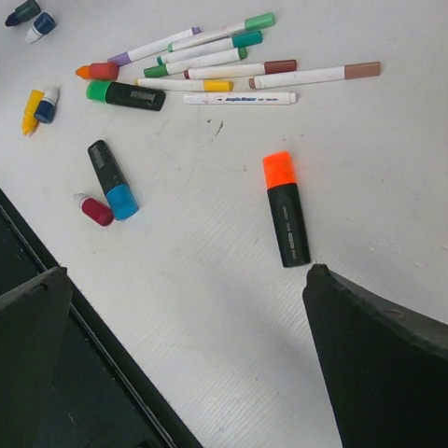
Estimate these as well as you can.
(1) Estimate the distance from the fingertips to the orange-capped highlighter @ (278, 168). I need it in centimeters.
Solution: My estimate: 24.4 cm.
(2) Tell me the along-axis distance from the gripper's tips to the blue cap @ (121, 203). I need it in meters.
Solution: The blue cap @ (121, 203): 0.214 m.
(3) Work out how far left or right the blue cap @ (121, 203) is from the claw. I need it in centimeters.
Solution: 7.2 cm to the left, approximately.
